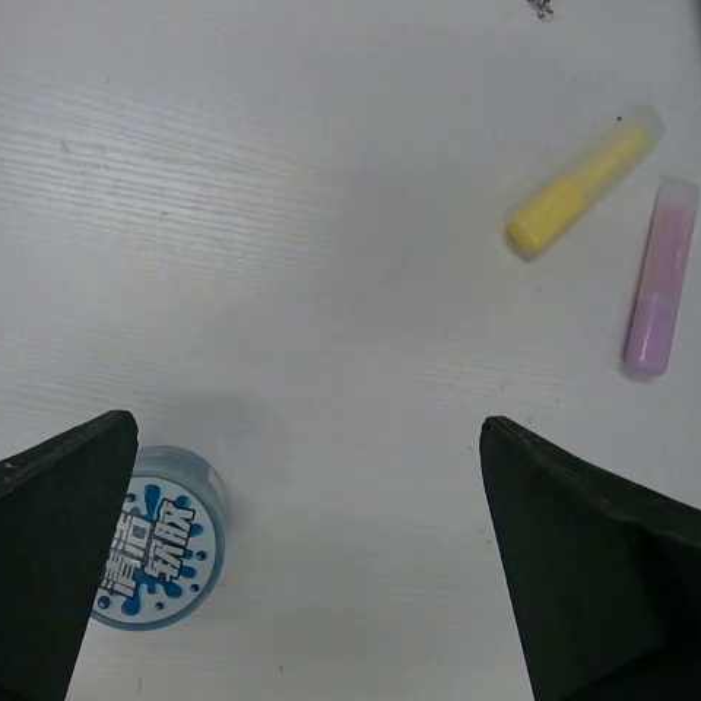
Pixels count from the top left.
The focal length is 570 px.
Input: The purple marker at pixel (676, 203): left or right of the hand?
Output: right
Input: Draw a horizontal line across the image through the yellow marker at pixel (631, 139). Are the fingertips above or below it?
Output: below
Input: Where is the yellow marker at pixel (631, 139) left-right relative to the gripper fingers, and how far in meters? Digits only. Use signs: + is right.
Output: +0.183
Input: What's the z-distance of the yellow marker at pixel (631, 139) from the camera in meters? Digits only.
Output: 0.331
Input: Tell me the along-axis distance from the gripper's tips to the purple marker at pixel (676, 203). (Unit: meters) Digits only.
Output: 0.206
